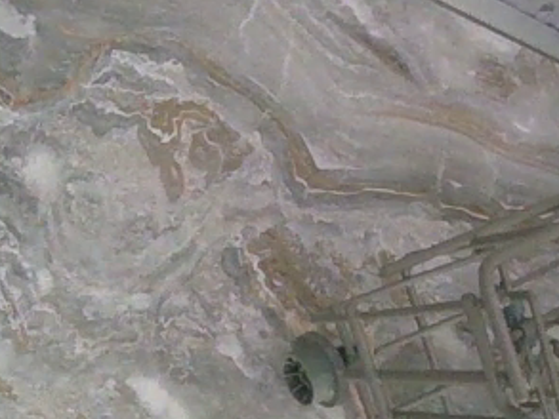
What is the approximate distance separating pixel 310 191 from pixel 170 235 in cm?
7.7

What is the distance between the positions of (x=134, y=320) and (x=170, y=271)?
0.03 m

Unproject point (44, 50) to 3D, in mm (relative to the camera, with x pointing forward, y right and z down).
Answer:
(343, -101, -69)

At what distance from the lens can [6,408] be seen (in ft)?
1.01

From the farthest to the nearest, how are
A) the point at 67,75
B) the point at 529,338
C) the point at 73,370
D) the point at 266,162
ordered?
1. the point at 529,338
2. the point at 266,162
3. the point at 67,75
4. the point at 73,370

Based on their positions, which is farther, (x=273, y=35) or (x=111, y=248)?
(x=273, y=35)

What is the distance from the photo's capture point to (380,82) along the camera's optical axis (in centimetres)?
41.9

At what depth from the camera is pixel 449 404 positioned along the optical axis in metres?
0.40

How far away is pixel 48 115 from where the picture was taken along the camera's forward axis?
0.34m

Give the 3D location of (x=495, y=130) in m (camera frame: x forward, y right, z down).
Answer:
(0.450, 0.133, -0.049)

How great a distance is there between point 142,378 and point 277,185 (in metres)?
0.11

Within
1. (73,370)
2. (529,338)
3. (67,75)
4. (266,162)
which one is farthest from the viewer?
(529,338)

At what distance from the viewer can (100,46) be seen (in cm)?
35.4

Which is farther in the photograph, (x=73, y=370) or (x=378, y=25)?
(x=378, y=25)

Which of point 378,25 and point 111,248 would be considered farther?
point 378,25

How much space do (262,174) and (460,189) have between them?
125 mm

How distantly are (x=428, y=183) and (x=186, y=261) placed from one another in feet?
0.49

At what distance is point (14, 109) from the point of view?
33.2 cm

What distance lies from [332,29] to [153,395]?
0.21 meters

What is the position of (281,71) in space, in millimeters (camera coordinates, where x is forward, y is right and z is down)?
(392, 2, -71)

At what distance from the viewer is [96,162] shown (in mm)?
342

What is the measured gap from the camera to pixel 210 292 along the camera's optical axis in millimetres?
353

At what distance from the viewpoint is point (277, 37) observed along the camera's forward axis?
39.6cm
